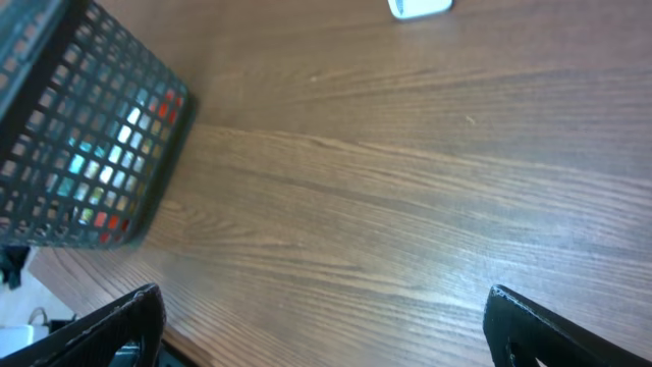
Question: What depth would a depth sensor at the camera report for the spot at pixel 404,274?
A) 154.3 centimeters B) 76.7 centimeters C) 38.1 centimeters
Answer: C) 38.1 centimeters

Question: Which is the far one, the spot at pixel 551,300 or the spot at pixel 193,229?
A) the spot at pixel 551,300 B) the spot at pixel 193,229
Answer: B) the spot at pixel 193,229

Question: Let me know the depth of the spot at pixel 426,155.
A) 90.6 centimeters B) 42.0 centimeters
Answer: B) 42.0 centimeters

Question: At what distance from the camera does the spot at pixel 486,279 appear?
A) 34.1 centimeters B) 17.2 centimeters
Answer: A) 34.1 centimeters

Question: how far apart the spot at pixel 551,300 and the spot at pixel 282,231
A) 22.9 centimeters B) 32.7 centimeters C) 46.7 centimeters D) 66.7 centimeters
Answer: B) 32.7 centimeters

Question: Distance of the spot at pixel 520,125 from the lens?
A) 24.0 centimeters B) 37.9 centimeters
Answer: B) 37.9 centimeters

Question: what is distance between the spot at pixel 404,274 and the spot at pixel 486,279
A) 4.7 centimeters B) 15.6 centimeters C) 2.5 centimeters D) 8.5 centimeters
Answer: D) 8.5 centimeters

